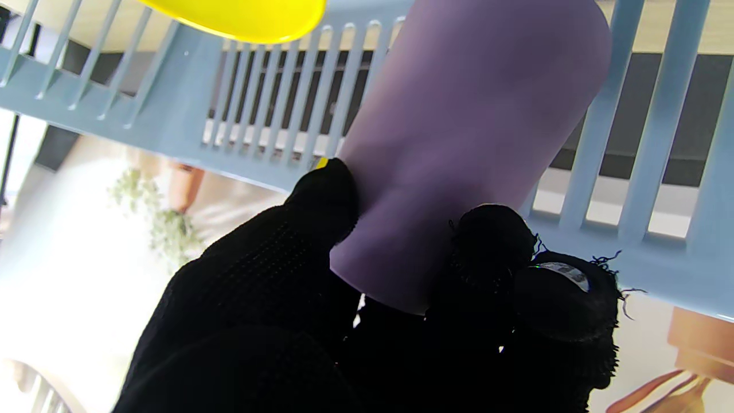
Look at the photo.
Give the depth of the purple cup at (459, 143) relative to the camera. Answer: The depth of the purple cup at (459, 143) is 102 millimetres.
How far apart are point (213, 134) and the purple cup at (459, 143) in real space, point to point? Answer: Point (213, 134) and the purple cup at (459, 143) sit about 255 millimetres from each other.
What's the z-distance of point (690, 189) from the camera? Answer: The distance from the camera to point (690, 189) is 255 millimetres.
From where the camera stands, is point (366, 279) or point (257, 139) closer? Answer: The nearer to the camera, of point (366, 279) and point (257, 139), is point (366, 279).
Say the depth of point (213, 134). Answer: The distance from the camera to point (213, 134) comes out to 290 millimetres.
Give me the depth of point (649, 62). Answer: The camera is separated from point (649, 62) by 262 millimetres.
